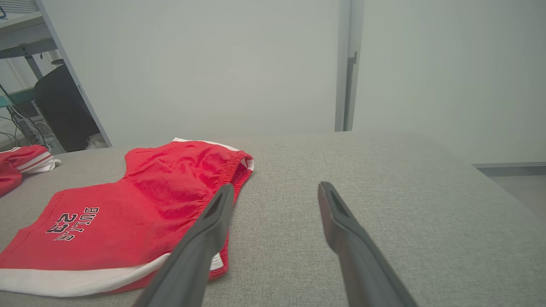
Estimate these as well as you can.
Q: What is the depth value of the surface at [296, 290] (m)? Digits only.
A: 0.175
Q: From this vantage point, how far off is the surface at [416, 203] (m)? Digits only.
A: 0.235
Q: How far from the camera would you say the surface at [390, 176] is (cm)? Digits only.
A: 28.1
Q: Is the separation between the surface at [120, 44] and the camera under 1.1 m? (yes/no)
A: yes
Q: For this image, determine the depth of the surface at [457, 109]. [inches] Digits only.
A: 28.1
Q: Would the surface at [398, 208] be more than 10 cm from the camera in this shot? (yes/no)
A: yes
